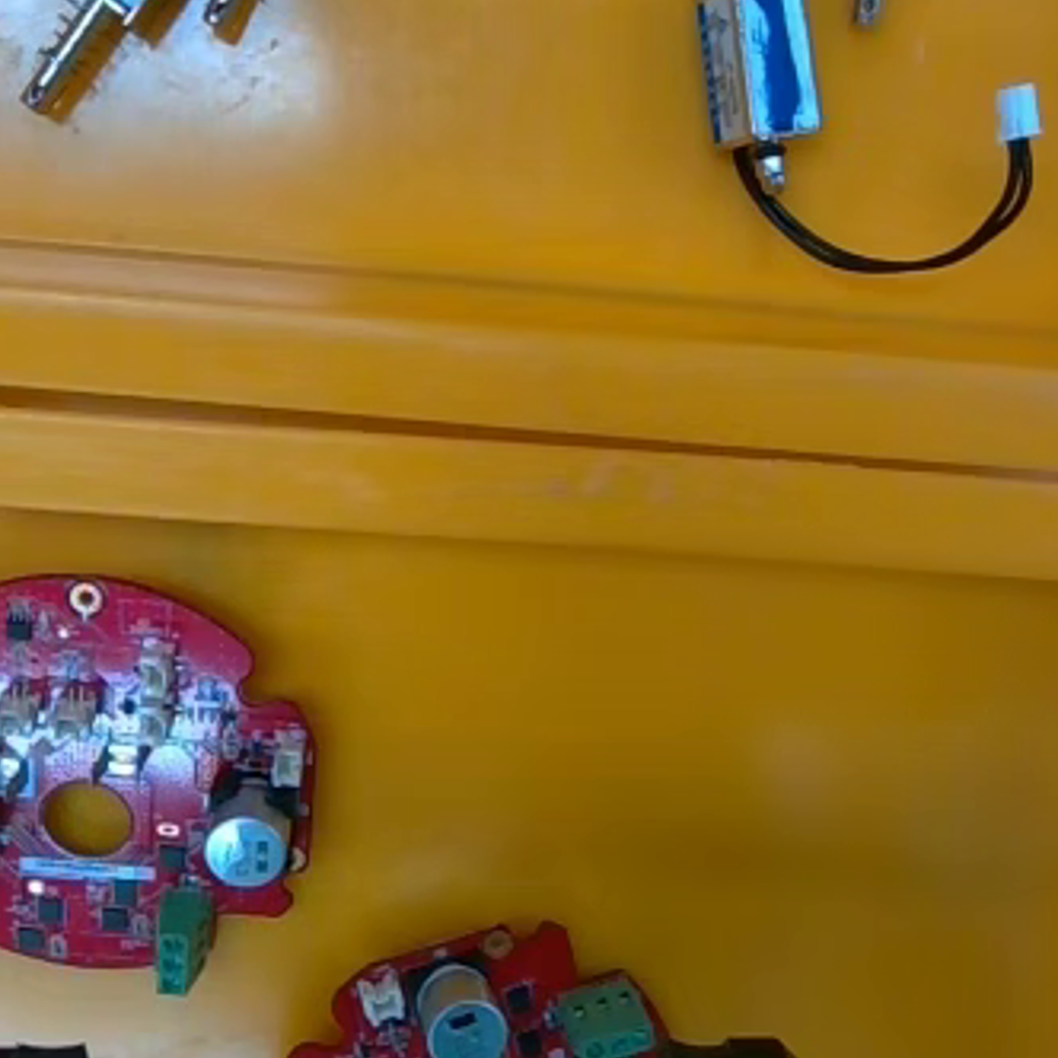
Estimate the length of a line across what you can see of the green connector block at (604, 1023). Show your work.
Actual span ~ 1.7 cm
Edge pixels: (564, 1034), (644, 1014)
Span in the image = sqrt((644 - 564)**2 + (1034 - 1014)**2) = 82 px
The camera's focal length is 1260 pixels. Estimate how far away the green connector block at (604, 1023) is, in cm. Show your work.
Distance = focal length * actual span / span in the image = 1260 * 1.7 / 82 = 26.1 cm
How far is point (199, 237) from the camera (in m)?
0.242
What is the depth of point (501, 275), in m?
0.242
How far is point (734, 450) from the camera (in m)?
0.185
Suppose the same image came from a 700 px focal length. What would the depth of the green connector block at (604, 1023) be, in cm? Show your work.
Distance = focal length * actual span / span in the image = 700 * 1.7 / 82 = 14.5 cm
